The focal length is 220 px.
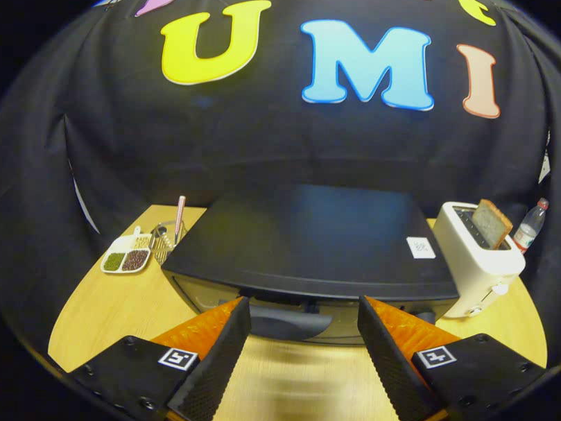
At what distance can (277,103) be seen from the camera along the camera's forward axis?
0.531m

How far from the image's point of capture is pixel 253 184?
661mm

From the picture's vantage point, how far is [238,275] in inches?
8.64

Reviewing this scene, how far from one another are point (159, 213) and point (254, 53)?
65.1 cm

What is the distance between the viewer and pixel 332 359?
24.4 cm

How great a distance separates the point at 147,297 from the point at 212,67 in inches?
25.86

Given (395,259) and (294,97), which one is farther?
(294,97)

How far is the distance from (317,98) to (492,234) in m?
0.540

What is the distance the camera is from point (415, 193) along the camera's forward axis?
2.001 feet

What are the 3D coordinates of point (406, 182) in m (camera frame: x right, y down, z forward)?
(0.379, -0.100, 0.595)

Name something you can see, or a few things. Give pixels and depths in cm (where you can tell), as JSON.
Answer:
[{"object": "white toaster", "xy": [475, 262], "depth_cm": 23.4}, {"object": "toaster oven", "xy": [308, 255], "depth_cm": 24.1}, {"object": "bread slice", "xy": [491, 223], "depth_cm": 25.5}, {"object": "wooden table", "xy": [114, 304]}, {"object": "divided dish", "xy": [126, 255], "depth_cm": 48.5}]

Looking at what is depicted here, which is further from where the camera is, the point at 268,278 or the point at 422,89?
the point at 422,89

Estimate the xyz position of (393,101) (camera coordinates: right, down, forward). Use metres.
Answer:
(0.296, -0.343, 0.479)

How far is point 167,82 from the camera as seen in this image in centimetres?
50.0

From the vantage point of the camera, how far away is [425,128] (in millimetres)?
502

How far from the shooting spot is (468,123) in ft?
1.496

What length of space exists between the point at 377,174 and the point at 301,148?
0.778ft
